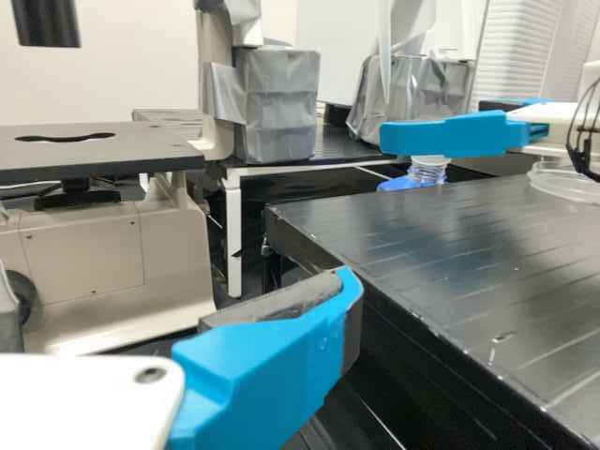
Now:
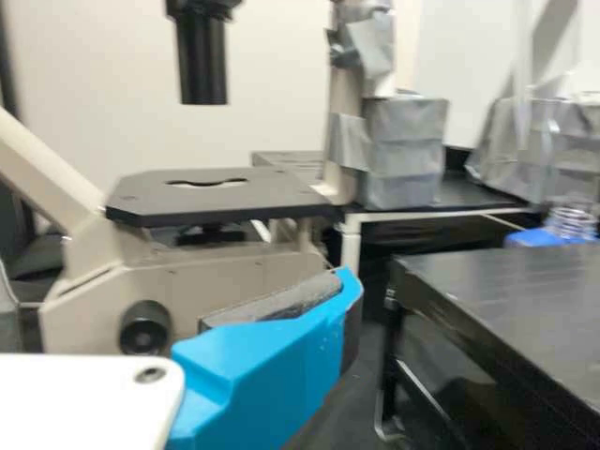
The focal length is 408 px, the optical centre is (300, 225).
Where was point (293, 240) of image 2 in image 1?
[171, 197]
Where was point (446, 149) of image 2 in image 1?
[329, 107]
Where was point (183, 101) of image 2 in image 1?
[23, 43]
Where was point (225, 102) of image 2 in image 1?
[76, 46]
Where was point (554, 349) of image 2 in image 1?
[391, 270]
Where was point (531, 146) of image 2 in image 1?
[394, 100]
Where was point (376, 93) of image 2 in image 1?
[245, 41]
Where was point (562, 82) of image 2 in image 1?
[423, 40]
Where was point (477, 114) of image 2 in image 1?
[354, 72]
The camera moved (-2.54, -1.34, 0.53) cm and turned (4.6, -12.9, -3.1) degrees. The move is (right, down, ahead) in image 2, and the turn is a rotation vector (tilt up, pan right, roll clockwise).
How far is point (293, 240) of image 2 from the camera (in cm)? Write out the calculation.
Same point in image 1: (171, 197)
Lens distortion: small
Without the rotation = (171, 197) rotated by (-4.6, 12.9, 3.1) degrees = (268, 226)
Parallax in x = 268 - 293 = -25 px
Pixels from centre = 268 - 300 = -32 px
Depth = (focal length * move right - pixels from centre * move ahead) / parallax = (408 * (-2.54) - (-32) * 0.53) / (-25) = (-1036.32 - (-16.96)) / (-25) = -1019.36 / (-25) = 40.8 cm
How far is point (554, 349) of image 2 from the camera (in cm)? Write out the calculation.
Same point in image 1: (391, 270)
Lens distortion: small
Without the rotation = (391, 270) rotated by (-4.6, 12.9, 3.1) degrees = (493, 317)
Parallax in x = 493 - 554 = -61 px
Pixels from centre = 493 - 300 = 193 px
Depth = (focal length * move right - pixels from centre * move ahead) / parallax = (408 * (-2.54) - 193 * 0.53) / (-61) = (-1036.32 - 102.29) / (-61) = -1138.61 / (-61) = 18.7 cm
